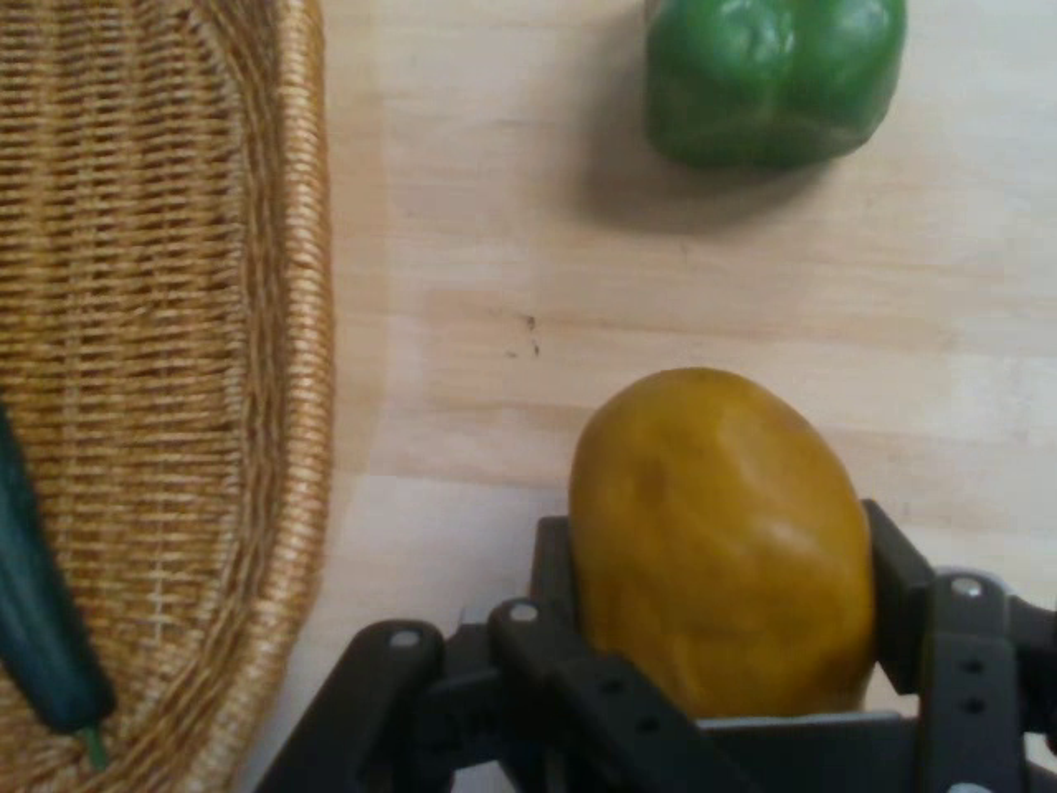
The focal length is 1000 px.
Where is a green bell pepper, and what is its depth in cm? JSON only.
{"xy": [775, 75], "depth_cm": 24.4}
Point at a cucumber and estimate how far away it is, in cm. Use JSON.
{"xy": [37, 613], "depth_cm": 26.0}
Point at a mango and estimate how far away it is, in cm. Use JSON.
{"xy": [722, 536], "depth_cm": 15.2}
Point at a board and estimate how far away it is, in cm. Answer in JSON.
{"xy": [497, 298], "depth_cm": 29.0}
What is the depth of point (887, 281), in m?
0.278
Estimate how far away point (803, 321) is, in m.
0.278
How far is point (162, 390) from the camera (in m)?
0.289
